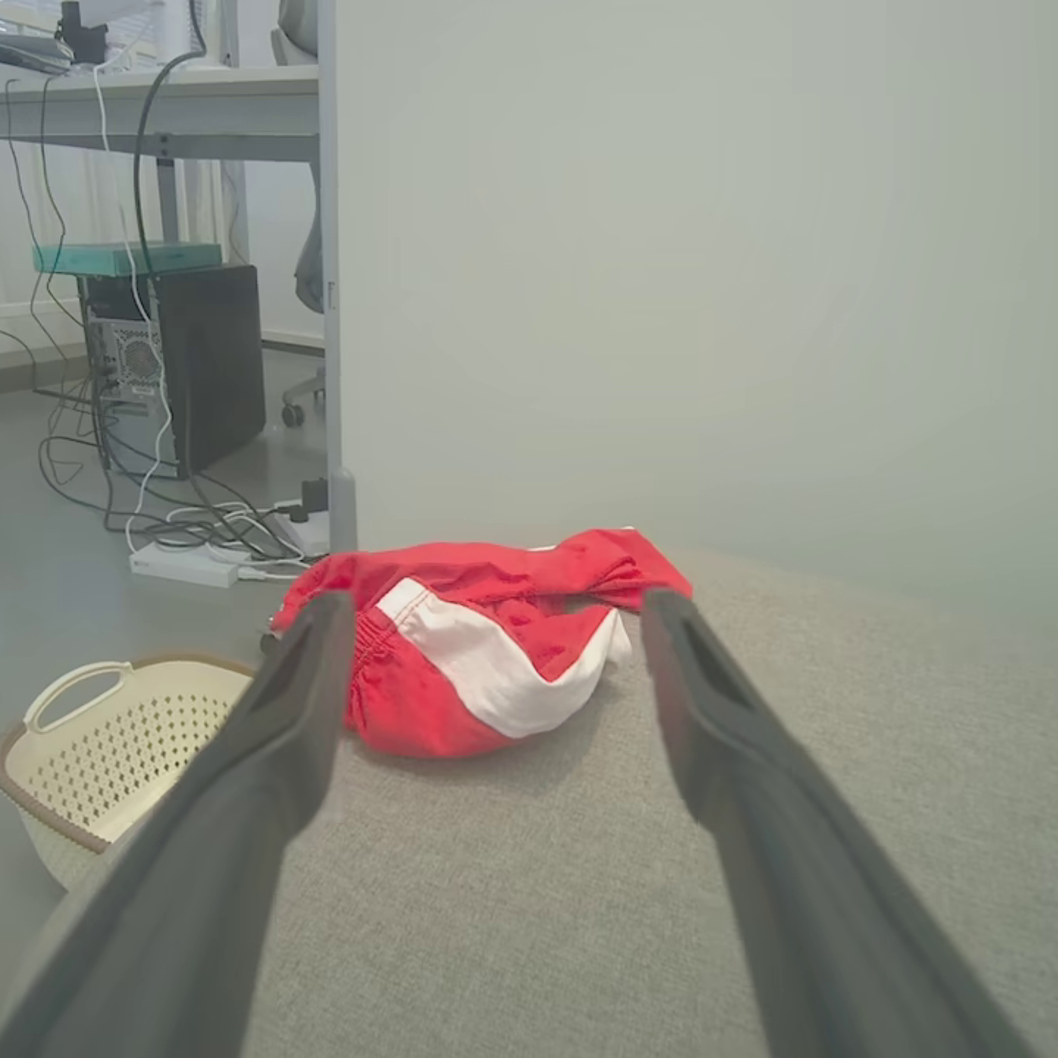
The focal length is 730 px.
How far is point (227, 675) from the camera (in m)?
0.771
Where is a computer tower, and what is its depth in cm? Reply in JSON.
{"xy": [199, 325], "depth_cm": 168.0}
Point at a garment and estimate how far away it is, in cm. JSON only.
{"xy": [487, 648], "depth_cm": 30.3}
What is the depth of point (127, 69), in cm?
104.2
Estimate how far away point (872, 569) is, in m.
0.814
